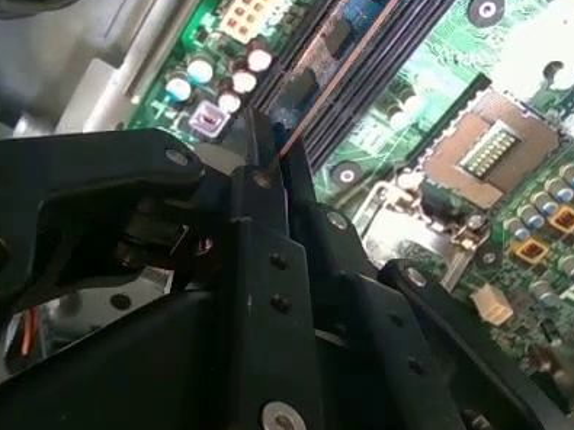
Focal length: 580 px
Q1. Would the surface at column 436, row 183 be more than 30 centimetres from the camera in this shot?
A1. No.

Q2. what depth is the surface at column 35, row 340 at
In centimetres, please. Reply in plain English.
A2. Looking through the camera, the surface at column 35, row 340 is about 19.9 centimetres away.

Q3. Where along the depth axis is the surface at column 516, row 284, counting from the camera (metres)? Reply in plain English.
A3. From the viewpoint of this photo, the surface at column 516, row 284 is 0.258 metres away.

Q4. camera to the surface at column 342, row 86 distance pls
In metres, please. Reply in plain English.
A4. The distance from the camera to the surface at column 342, row 86 is 0.194 metres.

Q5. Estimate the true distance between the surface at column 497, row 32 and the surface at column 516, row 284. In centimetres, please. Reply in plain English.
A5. The segment joining the surface at column 497, row 32 and the surface at column 516, row 284 has a length of 11.5 centimetres.

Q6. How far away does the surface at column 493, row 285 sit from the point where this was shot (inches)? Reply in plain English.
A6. The surface at column 493, row 285 sits 10.2 inches from the camera.

